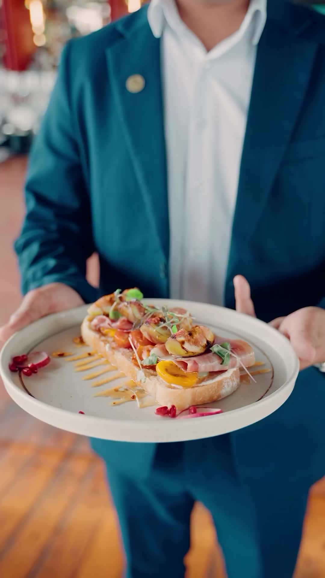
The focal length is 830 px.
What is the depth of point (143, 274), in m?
0.891
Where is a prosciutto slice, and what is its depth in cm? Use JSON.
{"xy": [210, 357], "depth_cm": 73.7}
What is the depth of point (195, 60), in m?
0.850
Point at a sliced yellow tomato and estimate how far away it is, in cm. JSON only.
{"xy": [175, 374], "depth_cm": 71.8}
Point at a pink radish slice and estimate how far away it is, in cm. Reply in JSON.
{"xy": [201, 414], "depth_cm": 68.4}
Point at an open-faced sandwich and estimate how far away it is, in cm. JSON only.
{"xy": [165, 350], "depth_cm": 75.2}
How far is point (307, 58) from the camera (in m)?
0.829
